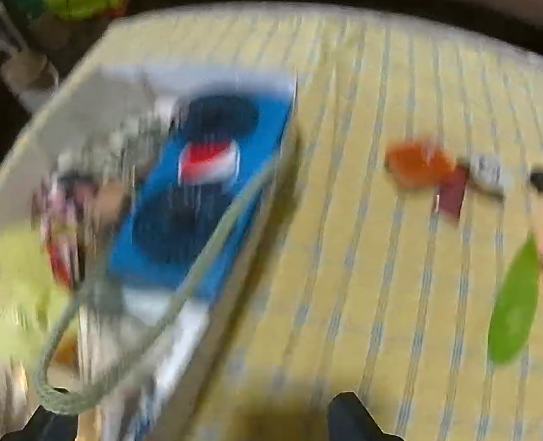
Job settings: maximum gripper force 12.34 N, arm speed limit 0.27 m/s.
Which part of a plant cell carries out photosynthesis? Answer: The chloroplast
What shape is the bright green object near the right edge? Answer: Long, pointed oval
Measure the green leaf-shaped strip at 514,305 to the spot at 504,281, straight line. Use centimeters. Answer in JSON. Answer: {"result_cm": 2.0}
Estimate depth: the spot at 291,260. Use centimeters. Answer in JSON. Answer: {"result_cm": 27.1}
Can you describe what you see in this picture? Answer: A blurry view shows a white box of assorted items, including a blue piece with a red, white and blue round logo, on a yellow striped cloth with a few small colourful objects to the right.
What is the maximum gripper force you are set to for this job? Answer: 12.34 N
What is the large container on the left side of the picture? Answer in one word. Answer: Box
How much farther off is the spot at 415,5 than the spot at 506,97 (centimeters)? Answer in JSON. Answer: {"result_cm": 44.6}
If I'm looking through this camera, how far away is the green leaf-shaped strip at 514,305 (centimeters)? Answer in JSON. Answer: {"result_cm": 23.8}
